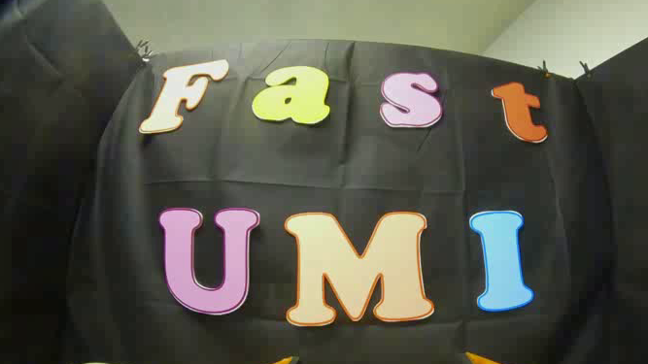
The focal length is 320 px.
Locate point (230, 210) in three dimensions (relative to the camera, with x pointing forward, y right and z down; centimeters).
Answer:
(74.6, -23.3, 7.3)

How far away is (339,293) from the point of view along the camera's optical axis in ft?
2.163

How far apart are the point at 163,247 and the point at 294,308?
0.401 m

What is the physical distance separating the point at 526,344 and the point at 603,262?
34.2 centimetres

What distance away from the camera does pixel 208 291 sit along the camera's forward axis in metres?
0.694

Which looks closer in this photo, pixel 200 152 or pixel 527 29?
pixel 200 152

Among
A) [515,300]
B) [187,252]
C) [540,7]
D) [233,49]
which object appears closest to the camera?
[515,300]

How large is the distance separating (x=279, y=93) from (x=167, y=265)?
620mm

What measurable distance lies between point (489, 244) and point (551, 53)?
1.275m

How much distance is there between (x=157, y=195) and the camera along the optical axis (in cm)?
79.2

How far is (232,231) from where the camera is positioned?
0.727m

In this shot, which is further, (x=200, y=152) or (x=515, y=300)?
(x=200, y=152)

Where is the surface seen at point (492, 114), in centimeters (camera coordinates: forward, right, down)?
(80.8, 48.5, -24.6)

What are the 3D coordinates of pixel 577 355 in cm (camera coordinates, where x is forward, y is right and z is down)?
(47.0, 63.0, 49.6)

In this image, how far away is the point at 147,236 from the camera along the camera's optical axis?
29.90 inches

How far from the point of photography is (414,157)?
777 mm

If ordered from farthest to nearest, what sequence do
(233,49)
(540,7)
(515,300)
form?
(540,7)
(233,49)
(515,300)

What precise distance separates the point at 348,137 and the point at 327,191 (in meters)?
0.182

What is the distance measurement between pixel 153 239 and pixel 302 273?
0.439 m

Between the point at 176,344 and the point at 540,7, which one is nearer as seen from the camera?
the point at 176,344

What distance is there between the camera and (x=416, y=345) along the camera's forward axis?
60.1 centimetres

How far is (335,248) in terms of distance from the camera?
2.285 ft

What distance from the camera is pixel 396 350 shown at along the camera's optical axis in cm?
60.2
